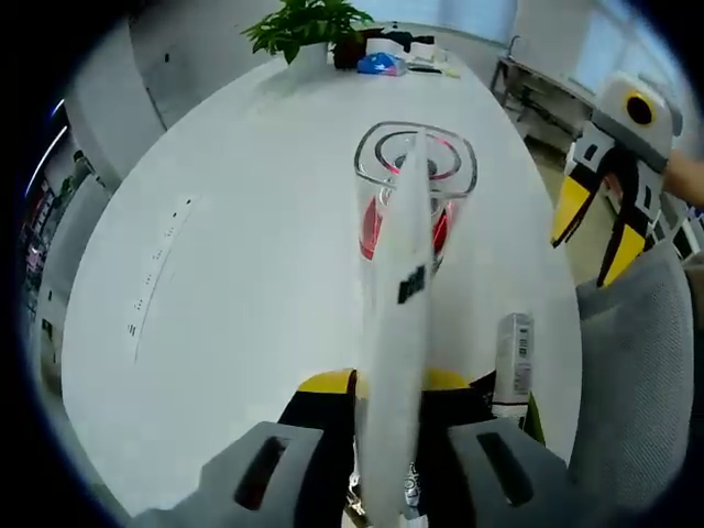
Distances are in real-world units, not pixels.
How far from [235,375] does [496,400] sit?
23.8cm

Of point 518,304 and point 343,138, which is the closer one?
point 518,304

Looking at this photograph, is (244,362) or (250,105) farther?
(250,105)

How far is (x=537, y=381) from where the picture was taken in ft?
0.57

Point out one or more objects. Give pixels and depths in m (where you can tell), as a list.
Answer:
- tube (398, 330)
- white table (253, 286): 0.220 m

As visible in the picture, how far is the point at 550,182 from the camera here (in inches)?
55.39

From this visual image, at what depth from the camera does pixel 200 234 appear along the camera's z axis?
25.1 centimetres

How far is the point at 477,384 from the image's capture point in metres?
0.18

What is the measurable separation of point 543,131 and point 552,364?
2266 mm

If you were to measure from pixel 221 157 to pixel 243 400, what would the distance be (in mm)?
408

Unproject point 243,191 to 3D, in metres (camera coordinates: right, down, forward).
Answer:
(-0.189, -0.113, 0.283)

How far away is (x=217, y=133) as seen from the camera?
38.6cm

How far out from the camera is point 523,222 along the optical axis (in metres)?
0.26

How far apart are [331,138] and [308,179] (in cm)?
11.0

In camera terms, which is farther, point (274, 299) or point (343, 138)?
point (343, 138)

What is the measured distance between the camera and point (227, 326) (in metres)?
0.20

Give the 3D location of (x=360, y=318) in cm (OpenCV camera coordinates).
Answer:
(-1.3, 4.4, 20.9)

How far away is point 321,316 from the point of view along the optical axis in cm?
20.9
